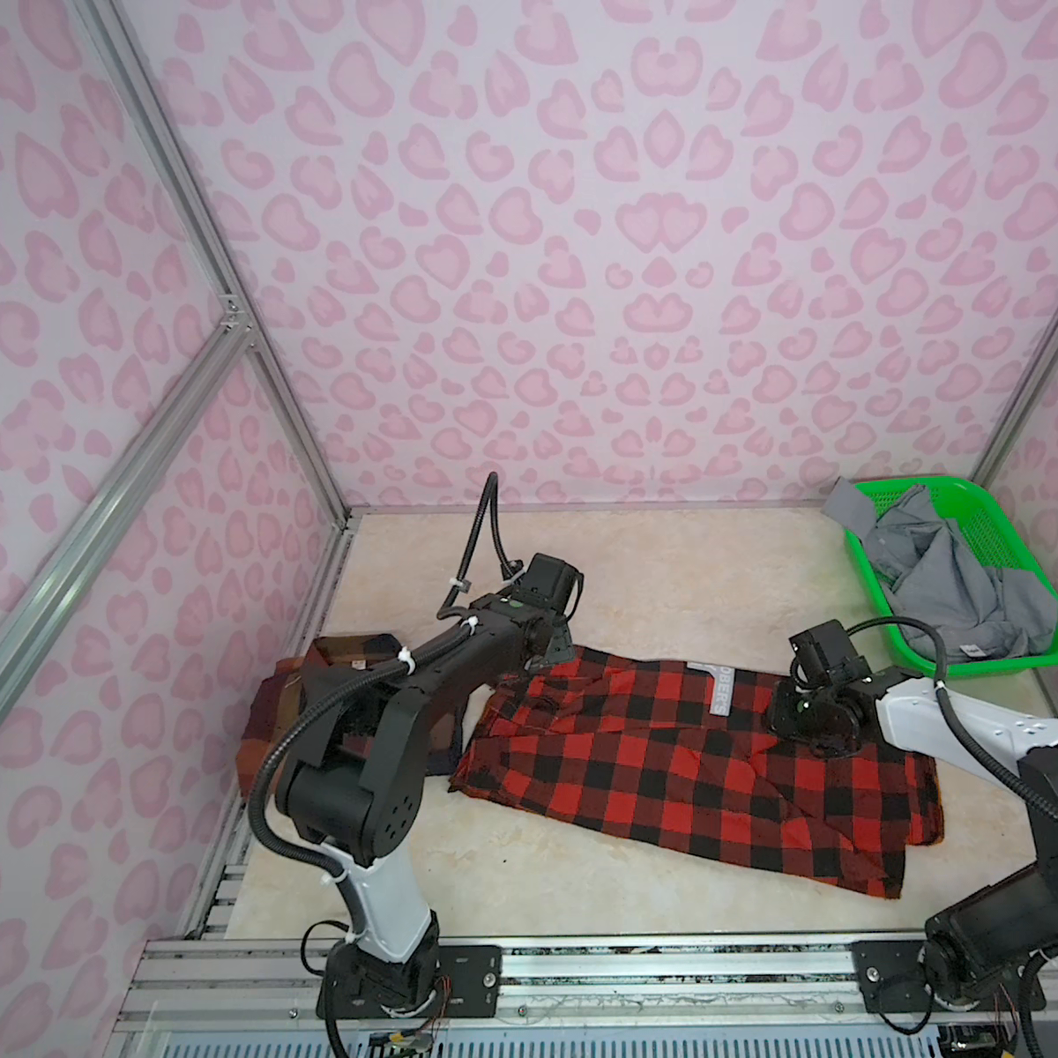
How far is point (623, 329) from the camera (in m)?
1.00
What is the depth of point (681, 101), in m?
0.79
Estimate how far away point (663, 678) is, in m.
0.97
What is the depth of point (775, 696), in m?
0.84
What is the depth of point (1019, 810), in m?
0.87
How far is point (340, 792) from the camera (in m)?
0.49
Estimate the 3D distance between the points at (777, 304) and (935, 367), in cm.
28.9
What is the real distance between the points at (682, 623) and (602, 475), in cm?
32.6
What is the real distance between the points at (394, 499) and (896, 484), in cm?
90.8
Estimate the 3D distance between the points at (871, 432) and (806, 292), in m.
0.30
